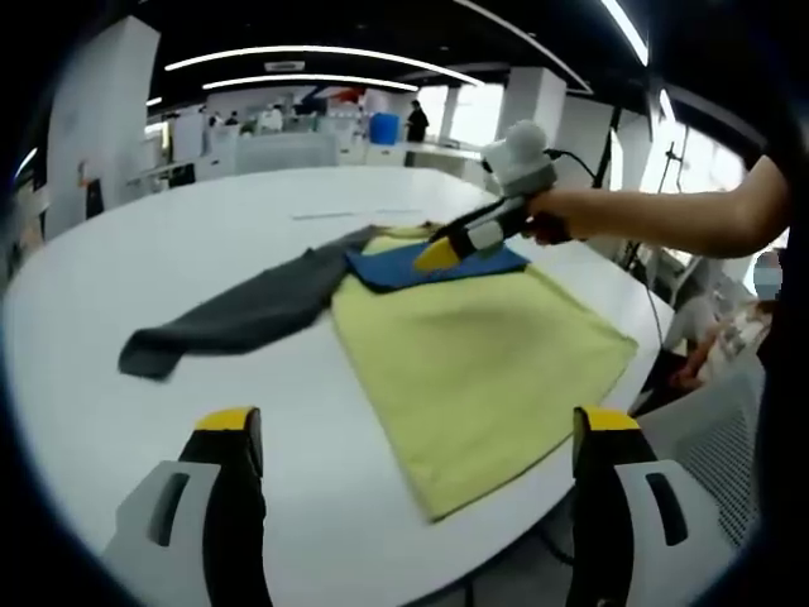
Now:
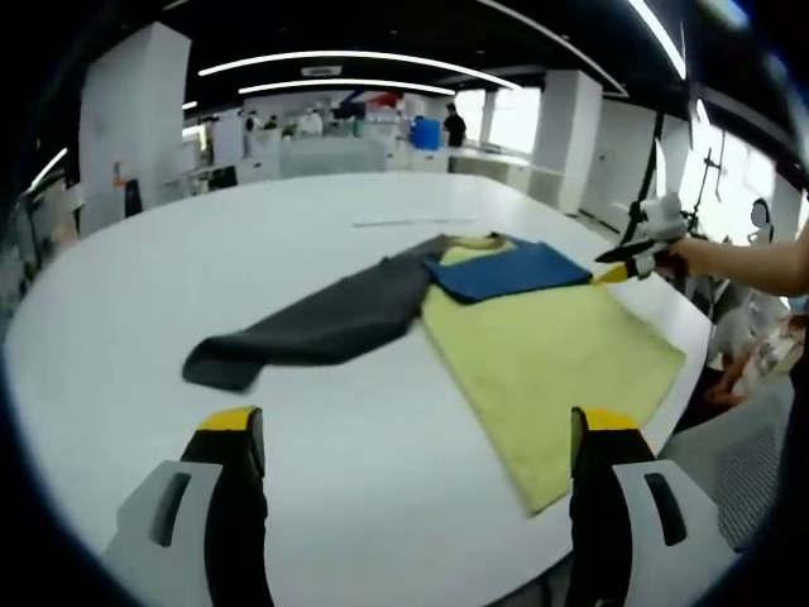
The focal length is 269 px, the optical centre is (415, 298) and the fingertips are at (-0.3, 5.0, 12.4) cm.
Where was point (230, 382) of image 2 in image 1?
[154, 371]
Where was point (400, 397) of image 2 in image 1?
[299, 386]
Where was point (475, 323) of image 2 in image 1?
[388, 312]
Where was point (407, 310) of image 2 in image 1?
[319, 300]
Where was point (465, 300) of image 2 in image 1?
[380, 289]
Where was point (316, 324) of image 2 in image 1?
[232, 315]
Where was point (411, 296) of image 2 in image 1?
[325, 286]
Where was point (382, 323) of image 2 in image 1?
[290, 313]
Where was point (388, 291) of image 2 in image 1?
[304, 282]
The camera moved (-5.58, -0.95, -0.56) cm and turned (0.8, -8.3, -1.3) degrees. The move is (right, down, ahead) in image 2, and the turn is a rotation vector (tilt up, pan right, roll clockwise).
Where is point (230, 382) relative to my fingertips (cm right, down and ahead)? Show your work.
Same point in image 1: (154, 371)
Lens distortion: too large to triangulate
Depth ≈ 20.2 cm
Right of the camera ≈ -17.6 cm
Down from the camera ≈ 7.9 cm
From the fingertips = (right, down, depth) − fingertips = (-17.6, 7.9, 20.2) − (-0.3, 5.0, 12.4) = (-17.3, 2.9, 7.8) cm
Between the fingers? no
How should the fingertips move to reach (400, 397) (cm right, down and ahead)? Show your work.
Same point in image 1: (299, 386)
Lens distortion: too large to triangulate
Depth ≈ 22.0 cm
Right of the camera ≈ -1.3 cm
Down from the camera ≈ 8.5 cm
From the fingertips = (right, down, depth) − fingertips = (-1.3, 8.5, 22.0) − (-0.3, 5.0, 12.4) = (-1.0, 3.5, 9.6) cm
Between the fingers? no
